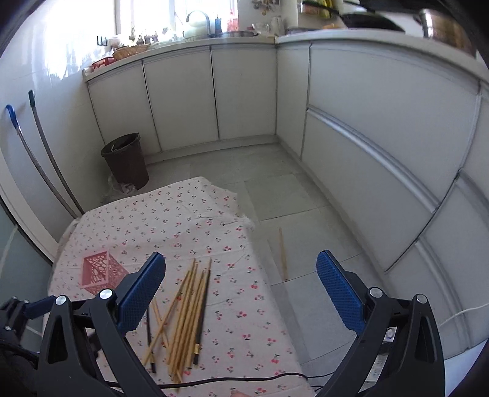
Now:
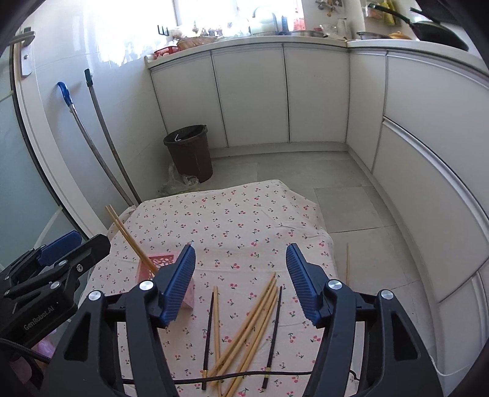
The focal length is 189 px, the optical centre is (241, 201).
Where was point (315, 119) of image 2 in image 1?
[243, 115]
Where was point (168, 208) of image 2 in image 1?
[105, 215]
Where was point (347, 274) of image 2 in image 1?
[283, 256]
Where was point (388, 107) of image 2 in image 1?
[311, 96]
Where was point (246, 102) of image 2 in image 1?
[175, 106]
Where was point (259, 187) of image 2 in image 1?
[182, 186]
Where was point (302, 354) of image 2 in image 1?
[231, 330]
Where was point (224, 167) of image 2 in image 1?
[159, 171]
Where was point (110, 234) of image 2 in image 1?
[60, 247]
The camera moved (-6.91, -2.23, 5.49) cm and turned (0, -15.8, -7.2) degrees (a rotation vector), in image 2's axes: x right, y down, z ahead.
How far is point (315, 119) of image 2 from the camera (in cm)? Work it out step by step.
In image 1: (243, 115)
Lens distortion: too large to triangulate
Estimated depth ~ 103.5 cm
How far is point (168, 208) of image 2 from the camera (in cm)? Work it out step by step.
In image 1: (105, 215)
Lens distortion: too large to triangulate
Estimated depth ~ 54.6 cm
